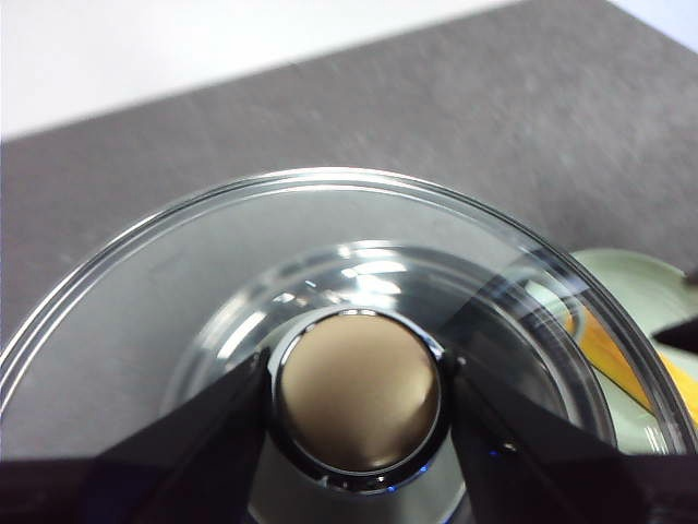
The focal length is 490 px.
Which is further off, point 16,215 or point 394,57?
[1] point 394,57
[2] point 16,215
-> [1] point 394,57
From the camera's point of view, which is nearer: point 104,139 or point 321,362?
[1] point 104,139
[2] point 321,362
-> [2] point 321,362
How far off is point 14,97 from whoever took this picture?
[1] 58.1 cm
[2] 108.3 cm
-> [1] 58.1 cm
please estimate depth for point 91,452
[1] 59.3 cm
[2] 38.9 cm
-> [2] 38.9 cm
